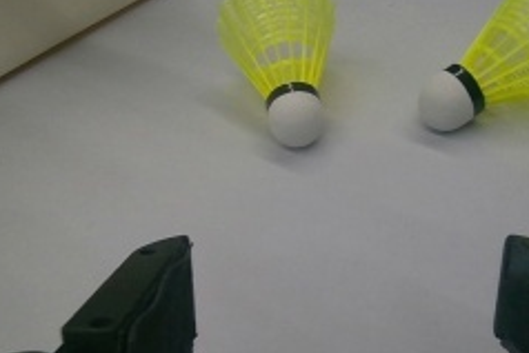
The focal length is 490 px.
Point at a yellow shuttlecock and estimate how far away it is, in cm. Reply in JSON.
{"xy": [276, 9], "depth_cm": 22.9}
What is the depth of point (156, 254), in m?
0.092
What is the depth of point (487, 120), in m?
0.232
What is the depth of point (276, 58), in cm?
22.7
